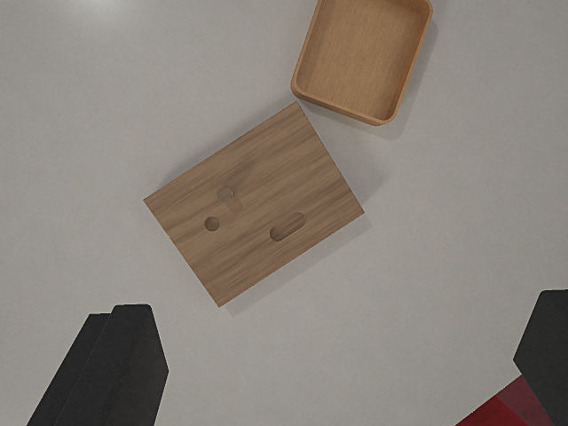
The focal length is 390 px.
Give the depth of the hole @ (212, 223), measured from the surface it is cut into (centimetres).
0.3 cm
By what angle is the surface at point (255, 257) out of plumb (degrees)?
90°
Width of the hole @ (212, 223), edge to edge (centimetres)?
1.0 cm
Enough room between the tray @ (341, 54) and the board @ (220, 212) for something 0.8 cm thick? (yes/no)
no
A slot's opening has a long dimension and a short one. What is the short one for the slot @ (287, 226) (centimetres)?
1.1 cm
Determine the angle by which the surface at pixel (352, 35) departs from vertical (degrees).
90°
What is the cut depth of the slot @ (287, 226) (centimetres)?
0.3 cm
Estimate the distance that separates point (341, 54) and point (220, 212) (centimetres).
13.7 cm
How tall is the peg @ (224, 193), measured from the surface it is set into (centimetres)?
1.2 cm
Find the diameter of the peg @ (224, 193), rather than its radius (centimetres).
0.9 cm
